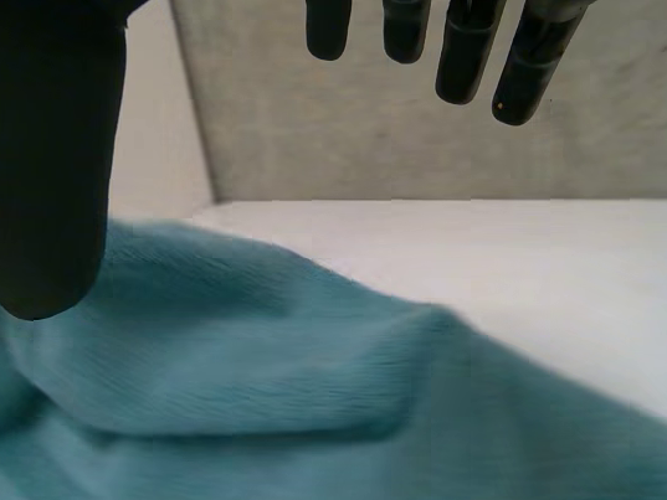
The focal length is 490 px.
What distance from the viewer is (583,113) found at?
0.588m

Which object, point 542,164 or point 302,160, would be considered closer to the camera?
point 542,164

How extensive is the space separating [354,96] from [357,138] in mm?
63

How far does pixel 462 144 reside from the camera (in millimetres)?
672

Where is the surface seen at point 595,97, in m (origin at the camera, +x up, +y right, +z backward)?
(0.178, 0.304, -0.576)

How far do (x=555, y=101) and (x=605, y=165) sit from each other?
98mm

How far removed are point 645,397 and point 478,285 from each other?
18.0 centimetres

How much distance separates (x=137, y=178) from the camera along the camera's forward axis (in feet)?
2.553

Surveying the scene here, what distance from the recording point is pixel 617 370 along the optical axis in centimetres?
31.9

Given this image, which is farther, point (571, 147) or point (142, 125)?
point (142, 125)

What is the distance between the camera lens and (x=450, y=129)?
26.49 inches

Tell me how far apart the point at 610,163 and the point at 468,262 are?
24.2 centimetres

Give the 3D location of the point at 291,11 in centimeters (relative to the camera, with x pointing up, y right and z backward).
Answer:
(35.9, -6.4, -72.0)

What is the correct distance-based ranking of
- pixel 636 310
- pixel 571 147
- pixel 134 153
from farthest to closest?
pixel 134 153, pixel 571 147, pixel 636 310

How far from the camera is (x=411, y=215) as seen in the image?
2.197 feet

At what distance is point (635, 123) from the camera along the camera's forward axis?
567 mm

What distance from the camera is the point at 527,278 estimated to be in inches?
17.93

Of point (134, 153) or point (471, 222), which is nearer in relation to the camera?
point (471, 222)

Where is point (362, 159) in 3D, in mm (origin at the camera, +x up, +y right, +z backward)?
(140, 43, -757)

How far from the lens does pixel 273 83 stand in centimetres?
78.4

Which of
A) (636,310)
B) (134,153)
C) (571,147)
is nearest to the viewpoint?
(636,310)

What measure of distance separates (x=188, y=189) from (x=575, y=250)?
0.635m

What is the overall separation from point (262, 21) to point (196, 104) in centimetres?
20.9
